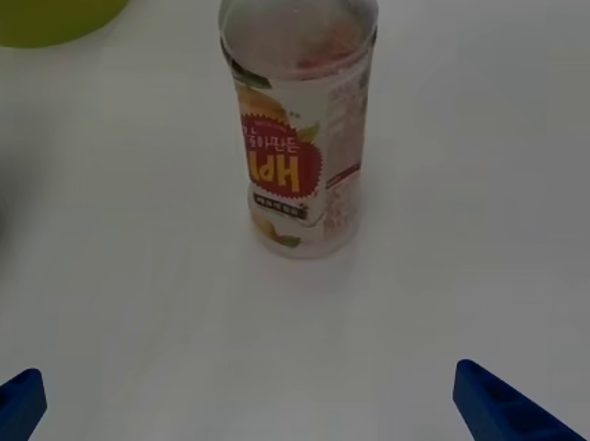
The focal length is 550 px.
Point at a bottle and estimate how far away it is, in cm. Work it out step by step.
Position in the image: (296, 53)
Edge pixels: (221, 47), (374, 47)
Size in pixels = 374 − 221 = 153 px
Real size ≈ 6.4 cm
Depth = focal length × real size ÷ size in pixels = 550 × 6.4 ÷ 153 = 23.0 cm
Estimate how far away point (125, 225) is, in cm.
36.0
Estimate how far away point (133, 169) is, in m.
0.387
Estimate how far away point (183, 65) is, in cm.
44.5
